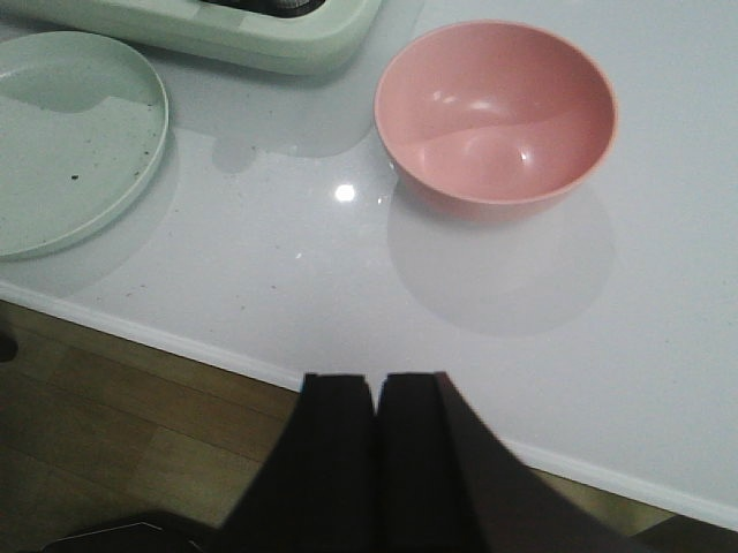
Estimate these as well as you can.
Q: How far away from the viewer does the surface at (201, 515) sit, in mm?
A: The surface at (201, 515) sits about 1021 mm away.
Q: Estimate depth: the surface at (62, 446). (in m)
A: 1.089 m or so.
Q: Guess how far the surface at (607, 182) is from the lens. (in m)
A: Looks like 0.363 m.
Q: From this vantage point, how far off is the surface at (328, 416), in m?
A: 0.093 m, roughly.
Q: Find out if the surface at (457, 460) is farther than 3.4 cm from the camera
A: yes
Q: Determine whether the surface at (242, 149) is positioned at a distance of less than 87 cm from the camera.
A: yes
